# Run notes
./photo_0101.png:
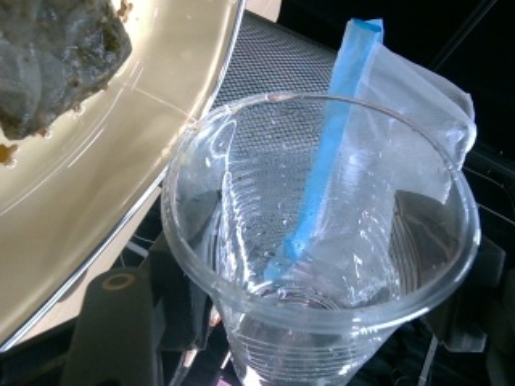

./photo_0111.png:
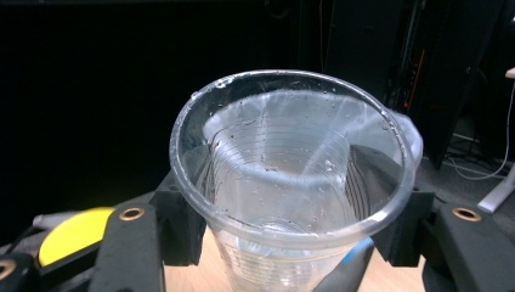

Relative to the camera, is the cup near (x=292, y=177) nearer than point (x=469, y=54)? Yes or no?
Yes.
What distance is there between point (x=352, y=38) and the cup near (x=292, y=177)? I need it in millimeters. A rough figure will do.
1597 millimetres.
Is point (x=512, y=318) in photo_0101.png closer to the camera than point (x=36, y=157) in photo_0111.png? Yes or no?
Yes.
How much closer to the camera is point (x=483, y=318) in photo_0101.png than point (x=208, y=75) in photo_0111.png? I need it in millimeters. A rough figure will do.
1174 millimetres.
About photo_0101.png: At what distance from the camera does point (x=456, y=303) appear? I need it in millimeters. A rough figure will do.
76 millimetres.
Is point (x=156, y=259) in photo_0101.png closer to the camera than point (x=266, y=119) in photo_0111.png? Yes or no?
Yes.
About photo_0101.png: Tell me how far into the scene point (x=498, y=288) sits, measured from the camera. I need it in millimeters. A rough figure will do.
72 millimetres.
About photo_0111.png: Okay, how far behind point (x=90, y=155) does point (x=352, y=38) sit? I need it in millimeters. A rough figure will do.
486 millimetres.
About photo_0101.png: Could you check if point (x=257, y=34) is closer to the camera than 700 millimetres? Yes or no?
Yes.
